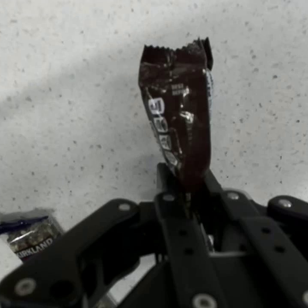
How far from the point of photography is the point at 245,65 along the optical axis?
18.2 centimetres

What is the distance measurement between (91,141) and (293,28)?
131 millimetres

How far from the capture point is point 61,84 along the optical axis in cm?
18.4

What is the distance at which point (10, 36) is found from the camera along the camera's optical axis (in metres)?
0.172

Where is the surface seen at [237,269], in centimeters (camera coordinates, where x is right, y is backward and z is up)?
(2.4, -9.4, -3.4)

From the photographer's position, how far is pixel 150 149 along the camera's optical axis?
202 mm

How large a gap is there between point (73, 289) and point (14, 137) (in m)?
0.140

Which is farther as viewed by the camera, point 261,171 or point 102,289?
point 261,171

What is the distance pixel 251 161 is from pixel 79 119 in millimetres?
113

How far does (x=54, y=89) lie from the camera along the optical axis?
0.185 m

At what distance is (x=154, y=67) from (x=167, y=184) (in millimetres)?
53

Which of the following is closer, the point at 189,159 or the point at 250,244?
the point at 250,244

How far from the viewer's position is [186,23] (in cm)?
17.2

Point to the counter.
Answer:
(299, 119)

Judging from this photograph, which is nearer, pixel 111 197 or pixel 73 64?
pixel 73 64

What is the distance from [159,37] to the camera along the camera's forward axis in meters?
0.175

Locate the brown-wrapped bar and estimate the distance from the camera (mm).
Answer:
[181, 111], 127 mm

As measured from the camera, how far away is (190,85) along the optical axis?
0.123 m

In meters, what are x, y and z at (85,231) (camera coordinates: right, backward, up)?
(-0.023, -0.106, -0.026)
